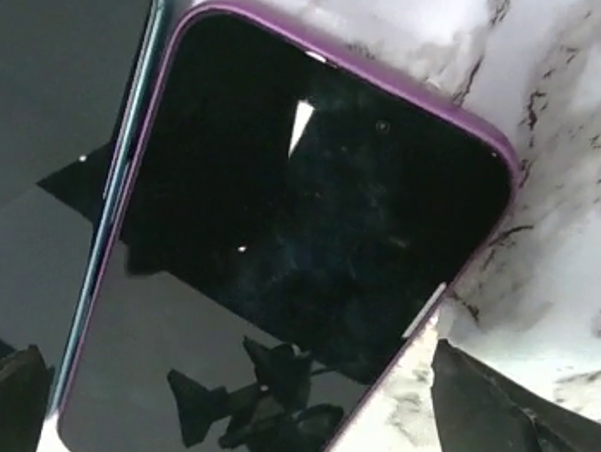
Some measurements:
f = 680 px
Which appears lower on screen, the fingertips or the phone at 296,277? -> In the image, the fingertips appear lower than the phone at 296,277.
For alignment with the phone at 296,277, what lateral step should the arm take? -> Roughly 0.013 meters to the right for the phone at 296,277.
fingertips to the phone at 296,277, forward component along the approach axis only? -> Still 0.014 meters.
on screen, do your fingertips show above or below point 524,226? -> The fingertips appear below point 524,226 in the photo.
